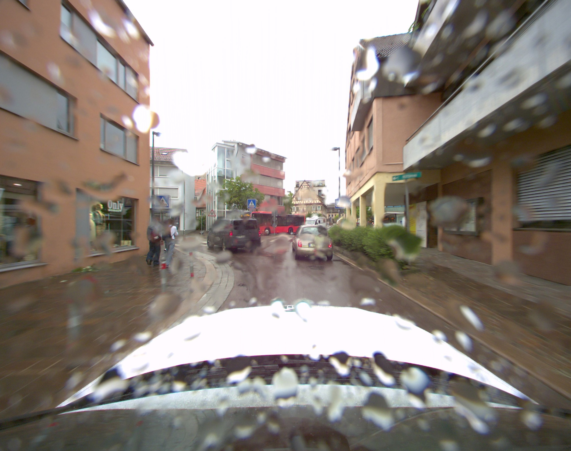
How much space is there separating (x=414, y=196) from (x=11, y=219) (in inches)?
620

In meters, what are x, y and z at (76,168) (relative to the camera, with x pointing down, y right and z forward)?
(-1.77, -6.84, 6.88)

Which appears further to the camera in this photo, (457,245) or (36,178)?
(457,245)

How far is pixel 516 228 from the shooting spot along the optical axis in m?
5.54

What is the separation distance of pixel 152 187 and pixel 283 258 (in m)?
7.23

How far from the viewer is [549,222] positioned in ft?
16.3

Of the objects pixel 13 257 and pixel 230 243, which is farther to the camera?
pixel 230 243

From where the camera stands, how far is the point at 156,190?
1050cm

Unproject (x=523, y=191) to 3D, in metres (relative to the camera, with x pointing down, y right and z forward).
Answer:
(-0.84, 6.04, 5.51)

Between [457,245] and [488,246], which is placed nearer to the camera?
[488,246]

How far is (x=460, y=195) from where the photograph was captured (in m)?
7.83

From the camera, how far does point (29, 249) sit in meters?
7.76

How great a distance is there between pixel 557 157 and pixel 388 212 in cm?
3083

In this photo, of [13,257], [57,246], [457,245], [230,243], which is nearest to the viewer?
[13,257]

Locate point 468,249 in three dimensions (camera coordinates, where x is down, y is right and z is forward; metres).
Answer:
(0.86, 6.24, 7.44)

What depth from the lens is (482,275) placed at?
17.6 feet

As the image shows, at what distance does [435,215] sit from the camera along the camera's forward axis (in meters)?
10.4

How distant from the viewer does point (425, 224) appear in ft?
35.1

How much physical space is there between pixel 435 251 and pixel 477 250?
2175 millimetres

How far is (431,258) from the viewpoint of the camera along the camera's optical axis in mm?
7694

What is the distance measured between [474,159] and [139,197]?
530 inches

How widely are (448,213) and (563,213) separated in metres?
4.14

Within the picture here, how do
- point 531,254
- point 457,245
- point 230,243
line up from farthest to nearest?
point 230,243
point 457,245
point 531,254
